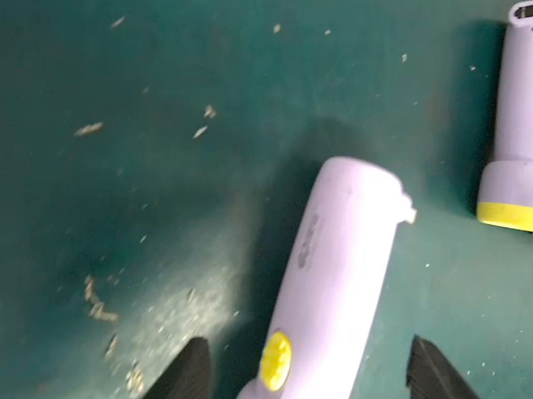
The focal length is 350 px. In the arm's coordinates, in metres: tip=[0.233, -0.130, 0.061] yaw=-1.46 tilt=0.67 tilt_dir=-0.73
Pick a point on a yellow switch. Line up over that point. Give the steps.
Yellow switch: pixel (275, 360)
Going straight down, the gripper lands at: (243, 292)
Error right in the image ≈ 0.003 m
Error up in the image ≈ -0.015 m
Image right, in the arm's axes = (cos(yaw), sin(yaw)) = (cos(-1.46), sin(-1.46)) = (0.111, -0.994)
Image up, in the arm's axes = (-sin(yaw), cos(yaw)) = (0.994, 0.111)
Move = error right × image right + error up × image up = 0.003 × (0.111, -0.994) + (-0.015) × (0.994, 0.111) = (-0.015, -0.005) m
New position = tip + move = (0.233, -0.130) + (-0.015, -0.005) = (0.218, -0.135) m
Length of the move = √((-0.015)² + (-0.005)²) = 0.016 m
Lined up to begin with (within 0.02 m)? 0.016 < 0.02, so yes
